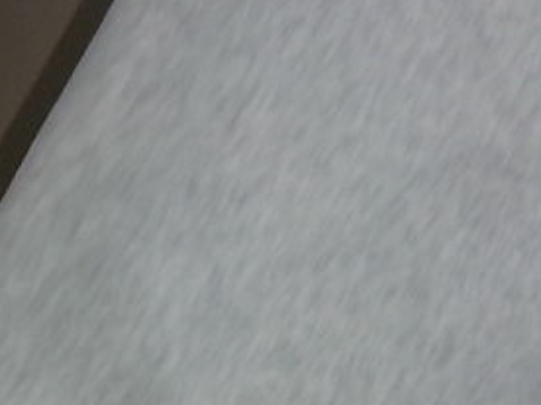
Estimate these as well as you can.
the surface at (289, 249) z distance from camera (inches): 9.2
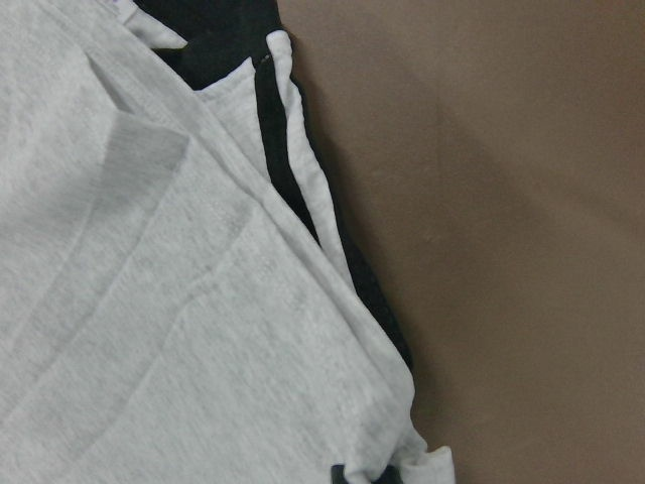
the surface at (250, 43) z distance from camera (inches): 7.8
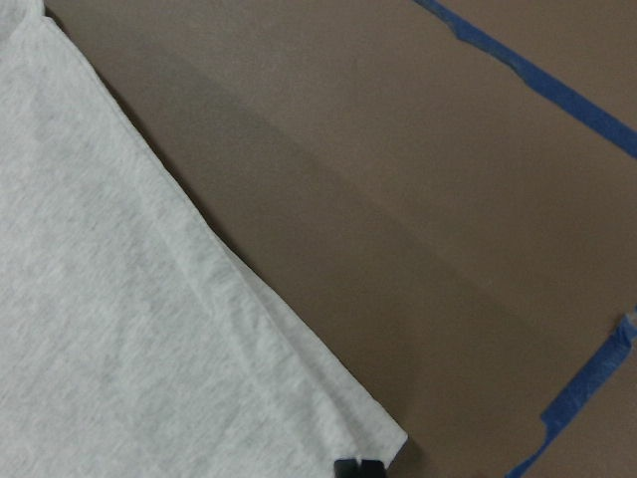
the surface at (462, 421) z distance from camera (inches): 8.1
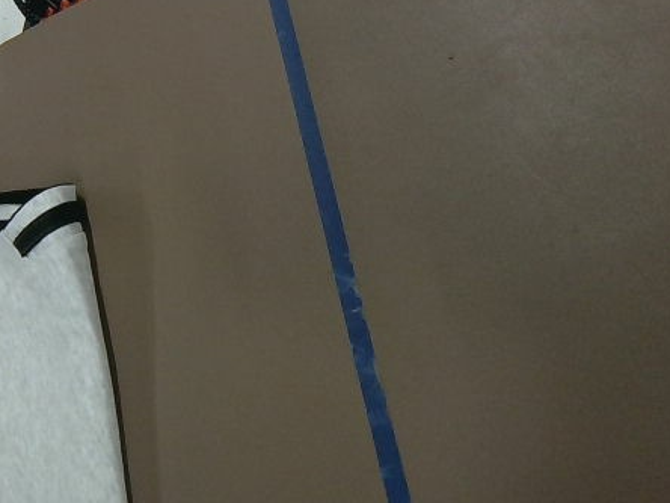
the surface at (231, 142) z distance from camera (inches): 14.3
